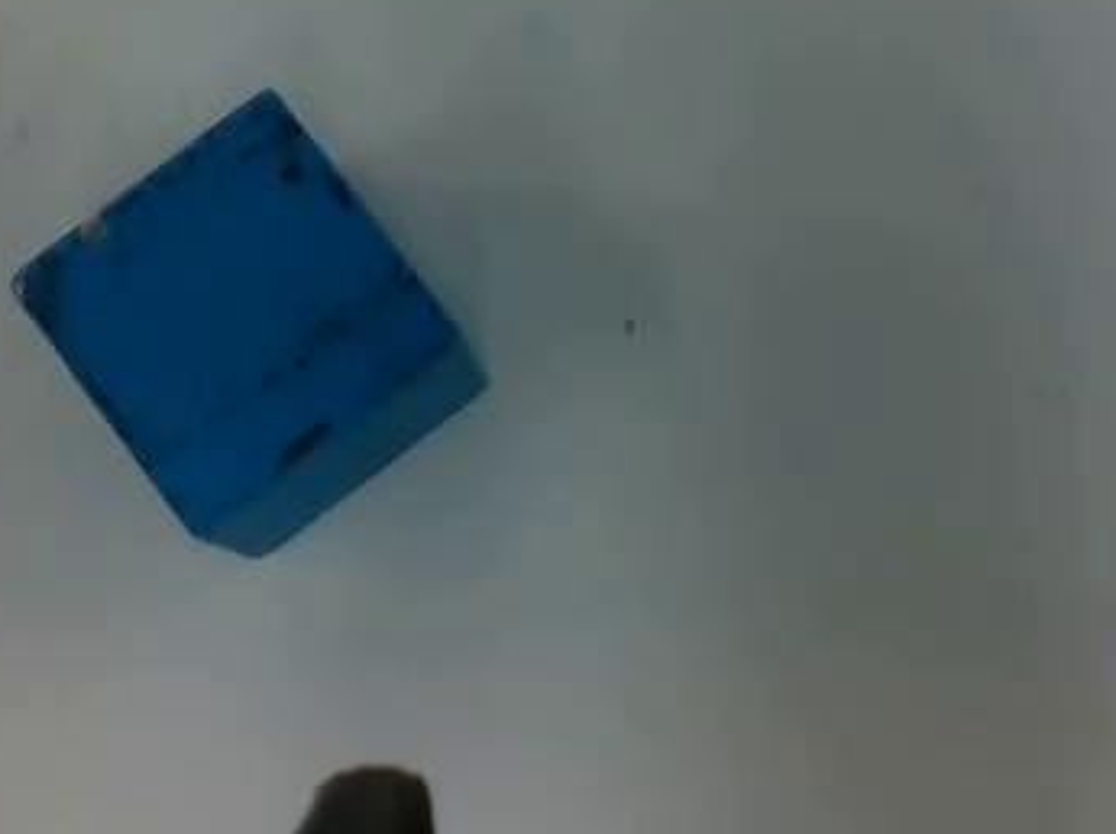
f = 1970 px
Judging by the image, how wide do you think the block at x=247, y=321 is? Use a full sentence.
For the block at x=247, y=321, the width is 48 millimetres.

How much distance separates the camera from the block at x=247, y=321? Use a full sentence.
The depth of the block at x=247, y=321 is 288 millimetres.

